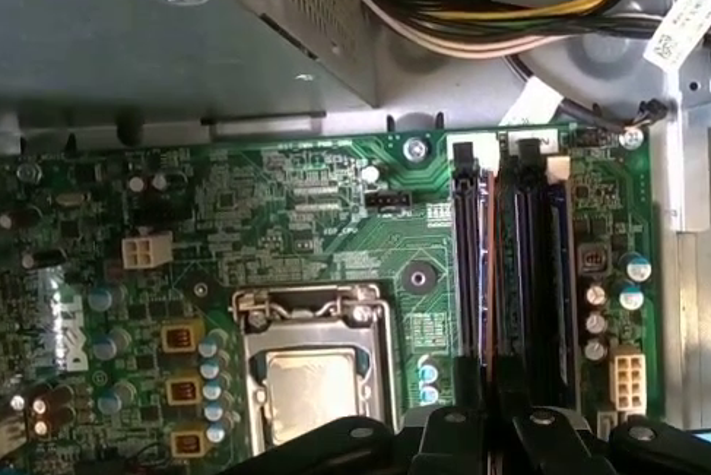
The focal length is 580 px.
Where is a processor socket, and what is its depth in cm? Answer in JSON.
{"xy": [316, 341], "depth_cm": 19.4}
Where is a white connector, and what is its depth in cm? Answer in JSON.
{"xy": [143, 252], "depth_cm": 18.7}
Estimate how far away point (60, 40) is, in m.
0.081
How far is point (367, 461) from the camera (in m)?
0.101
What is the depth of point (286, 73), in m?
0.120
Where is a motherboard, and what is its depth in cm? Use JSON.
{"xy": [186, 307], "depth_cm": 19.8}
